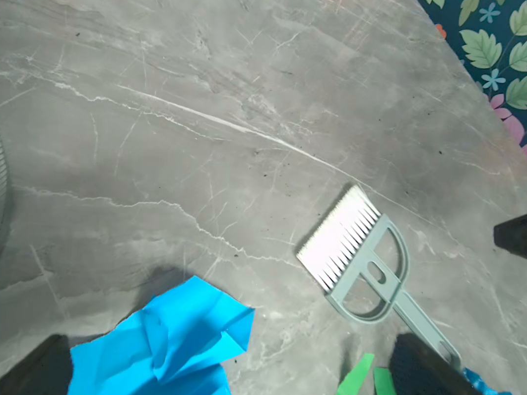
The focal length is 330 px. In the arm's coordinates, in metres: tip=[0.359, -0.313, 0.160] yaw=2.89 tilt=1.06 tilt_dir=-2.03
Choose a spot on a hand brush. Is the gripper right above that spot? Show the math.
Hand brush: pixel (337, 255)
Going straight down, the gripper lands at: (152, 373)
Gap right in the image ≈ 0.152 m
Gap up in the image ≈ 0.086 m
Image right, in the arm's axes = (cos(yaw), sin(yaw)) = (cos(2.89), sin(2.89)) = (-0.969, 0.249)
Image up, in the arm's axes = (-sin(yaw), cos(yaw)) = (-0.249, -0.969)
Move = gap right · image right + gap up · image up = 0.152 · (-0.969, 0.249) + 0.086 · (-0.249, -0.969) = (-0.169, -0.045) m
Target = tip + move = (0.359, -0.313) + (-0.169, -0.045) = (0.190, -0.358) m
Length of the move = √((-0.169)² + (-0.045)²) = 0.175 m
Lined up (within 0.02 m)? 0.175 ≥ 0.02, so no
